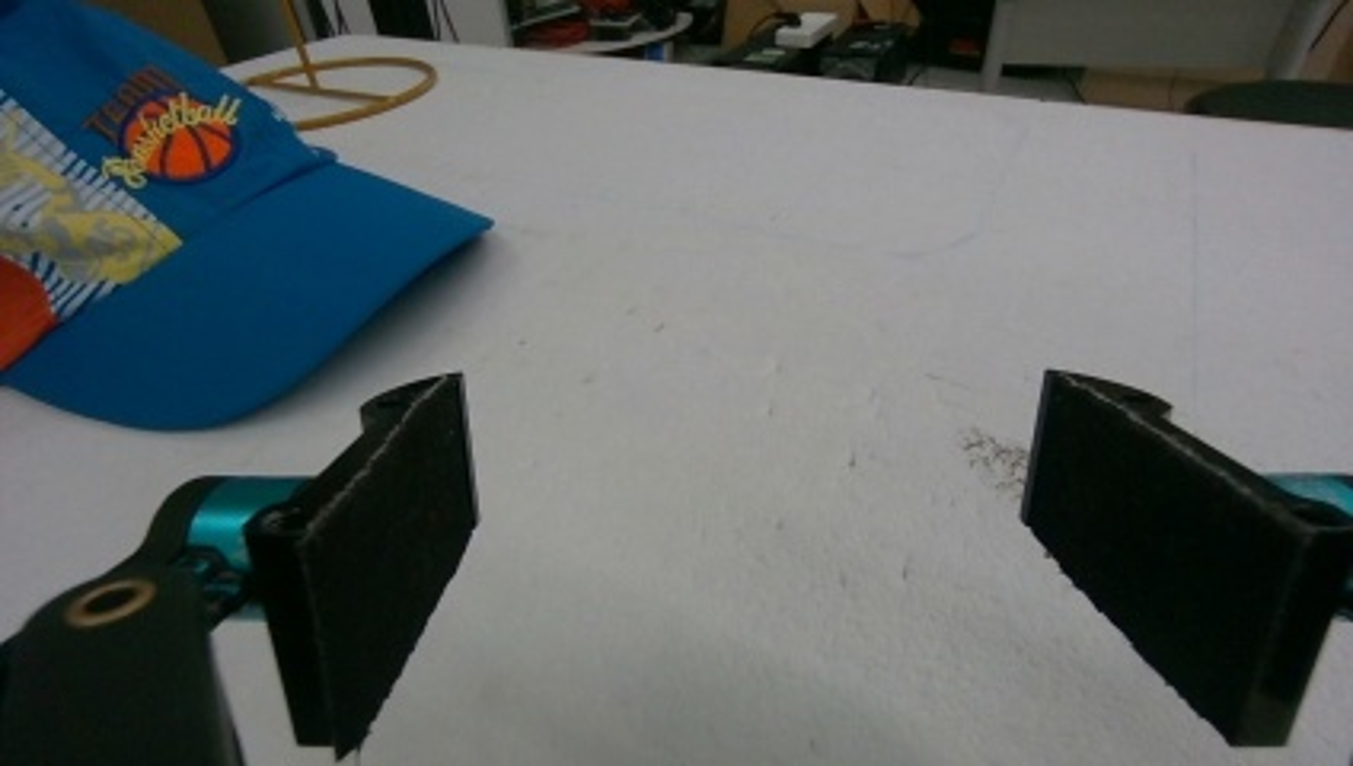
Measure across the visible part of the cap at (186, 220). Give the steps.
Physical size ≈ 11.9 cm
Edges: (80, 413), (254, 97)
Apparent size = √((254 - 80)² + (413 - 97)²) = 361 px
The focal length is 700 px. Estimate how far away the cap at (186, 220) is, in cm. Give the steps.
Distance = focal length × physical size / apparent size = 700 × 11.9 / 361 = 23.1 cm
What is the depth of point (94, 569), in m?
0.16
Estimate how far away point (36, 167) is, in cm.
21.0
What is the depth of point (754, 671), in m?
0.13
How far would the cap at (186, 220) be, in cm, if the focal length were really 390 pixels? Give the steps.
Distance = focal length × physical size / apparent size = 390 × 11.9 / 361 = 12.9 cm
